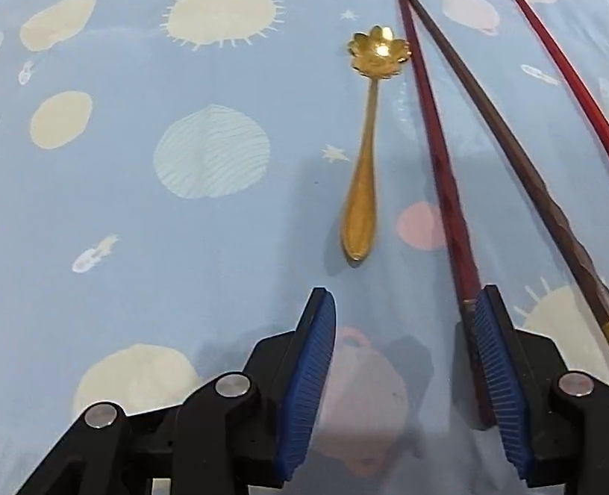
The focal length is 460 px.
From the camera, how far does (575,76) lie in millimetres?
190

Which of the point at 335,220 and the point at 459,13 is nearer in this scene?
the point at 335,220

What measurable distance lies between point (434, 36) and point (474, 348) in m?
0.16

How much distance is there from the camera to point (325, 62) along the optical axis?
201 mm

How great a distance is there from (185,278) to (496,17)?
21.1 cm

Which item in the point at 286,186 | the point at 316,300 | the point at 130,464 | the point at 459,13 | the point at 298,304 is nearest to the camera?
the point at 130,464

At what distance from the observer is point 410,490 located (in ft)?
0.37

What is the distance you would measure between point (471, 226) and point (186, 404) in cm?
11.6

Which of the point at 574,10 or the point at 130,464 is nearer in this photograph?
the point at 130,464

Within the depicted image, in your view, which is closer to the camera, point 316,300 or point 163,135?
point 316,300

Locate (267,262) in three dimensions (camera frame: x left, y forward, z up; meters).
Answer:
(0.012, 0.153, -0.005)

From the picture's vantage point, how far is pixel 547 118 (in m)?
0.18

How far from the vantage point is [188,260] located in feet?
0.51

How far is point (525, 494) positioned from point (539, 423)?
0.201ft

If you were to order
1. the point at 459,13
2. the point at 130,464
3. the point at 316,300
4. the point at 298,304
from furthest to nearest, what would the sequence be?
the point at 459,13 → the point at 298,304 → the point at 316,300 → the point at 130,464

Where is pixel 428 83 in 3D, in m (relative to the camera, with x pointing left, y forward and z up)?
(-0.054, 0.189, 0.073)

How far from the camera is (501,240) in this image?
0.499 ft

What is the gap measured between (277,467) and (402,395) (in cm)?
6.5

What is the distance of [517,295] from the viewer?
14.2 cm

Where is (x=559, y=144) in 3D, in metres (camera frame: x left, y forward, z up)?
(-0.109, 0.172, 0.043)

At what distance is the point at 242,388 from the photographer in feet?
0.28

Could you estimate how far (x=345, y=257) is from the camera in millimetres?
152

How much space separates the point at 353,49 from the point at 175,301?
5.32 inches
